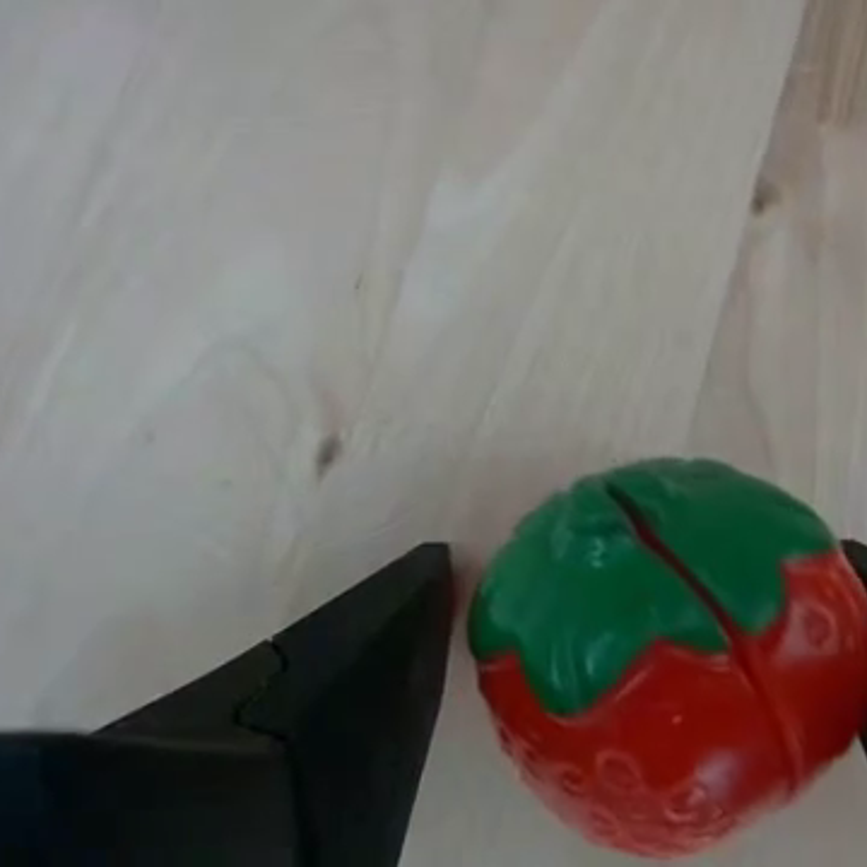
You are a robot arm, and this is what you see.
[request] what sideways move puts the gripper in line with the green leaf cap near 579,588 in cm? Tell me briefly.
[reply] About 0.7 centimetres to the left.
